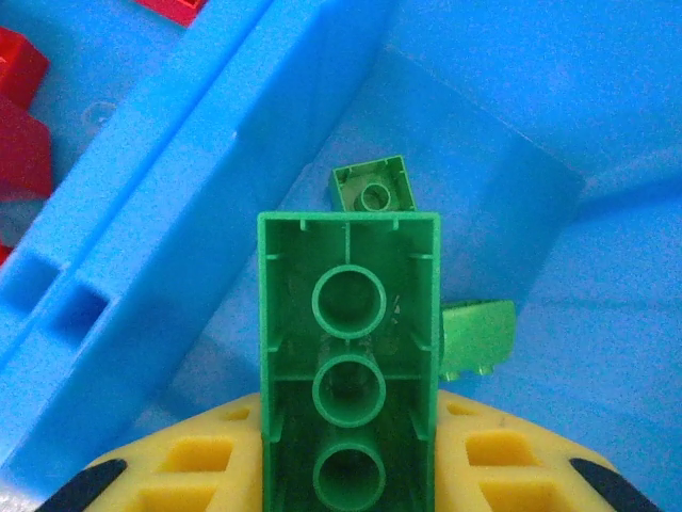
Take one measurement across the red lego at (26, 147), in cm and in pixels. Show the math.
True size ≈ 3.5 cm
Opposite edges: (26, 111), (26, 198)
Size in the image = 198 - 111 = 87 px
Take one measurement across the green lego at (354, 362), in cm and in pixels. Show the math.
True size ≈ 3.1 cm
Opposite edges: (261, 362), (438, 362)
Size in the image = 438 - 261 = 177 px
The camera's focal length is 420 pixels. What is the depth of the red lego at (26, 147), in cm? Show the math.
Distance = focal length · true size / size in the image = 420 · 3.5 / 87 = 16.9 cm
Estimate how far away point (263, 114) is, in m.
0.095
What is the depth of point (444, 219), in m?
0.205
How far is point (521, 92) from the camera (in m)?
0.185
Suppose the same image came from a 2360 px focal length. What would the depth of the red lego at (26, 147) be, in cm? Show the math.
Distance = focal length · true size / size in the image = 2360 · 3.5 / 87 = 94.9 cm
